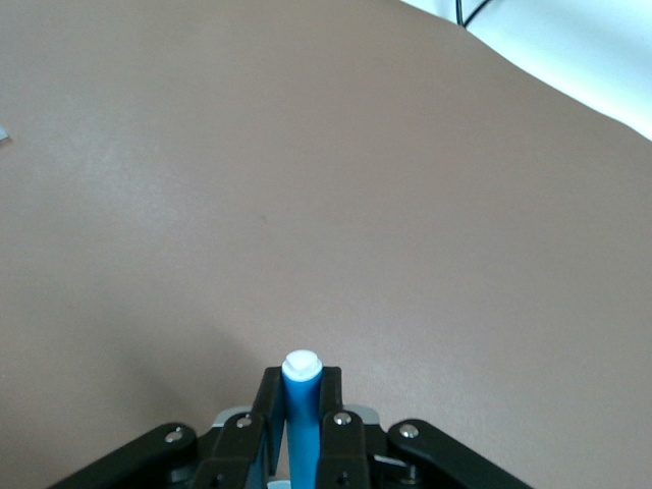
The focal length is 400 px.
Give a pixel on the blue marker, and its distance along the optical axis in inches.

x=302, y=402, 5.9 inches

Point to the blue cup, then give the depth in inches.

I can't find the blue cup in this picture.

